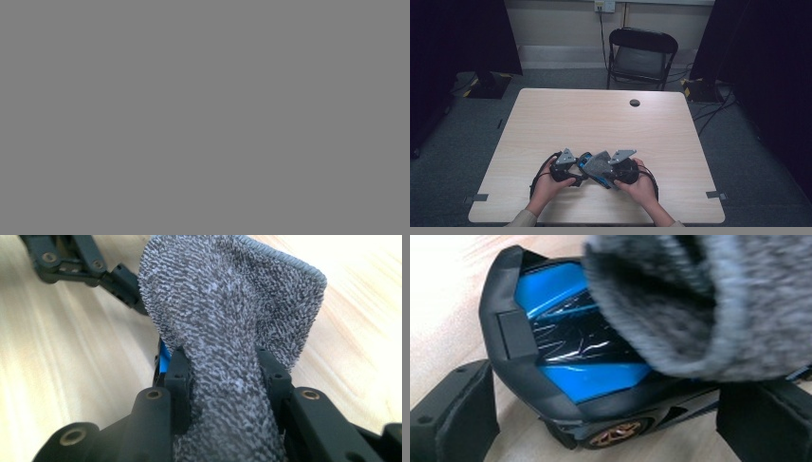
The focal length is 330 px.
Tell me the distance from the viewpoint to the surface at (558,307).
A: 9.3 cm
B: 5.0 cm
Answer: A
How far back from the lens is the cloth at (735,276)?
A: 6.5 cm
B: 3.4 cm
C: 1.8 cm
D: 12.4 cm
Answer: A
What distance separates the surface at (796,320) from the camera?
A: 3.6 cm
B: 7.6 cm
Answer: B
Where along the depth axis is the surface at (634,254), counting from the camera?
A: 7.3 cm
B: 13.1 cm
C: 41.5 cm
D: 23.3 cm
Answer: A
camera to the surface at (566,277) distance pls
A: 16.3 cm
B: 45.3 cm
C: 27.2 cm
D: 9.8 cm
Answer: D
